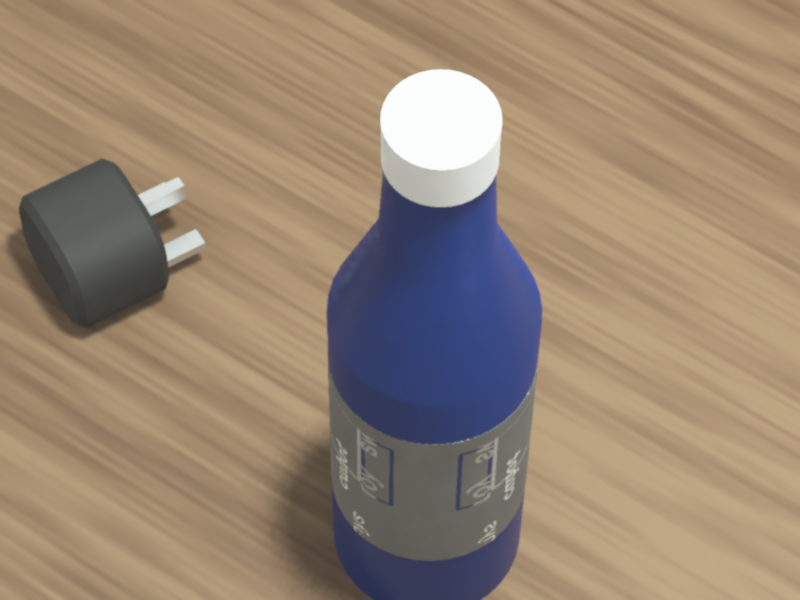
How far is the charger at <102, 240> from where the picture was taken (centimeters)? Answer in JSON.
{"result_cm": 88.2}

Which object, the surface at <467, 324> or the surface at <787, 271>, has more distance to the camera? Answer in JSON.
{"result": "surface at <787, 271>"}

Estimate how far the charger at <102, 240> lies from the bottle at <432, 359> in the physical scene. I need it in centimeters. Answer in JSON.
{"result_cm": 18.8}

Quick one: depth of the bottle at <432, 359> (centimeters)? Answer in JSON.
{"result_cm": 73.1}

Now find how far the surface at <339, 485> is from the surface at <437, 376>. I need it in centimeters. Answer in JSON.
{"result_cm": 9.7}

Can you tell how far the surface at <437, 376> is from the camera (centimeters)? Answer in JSON.
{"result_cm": 73.4}

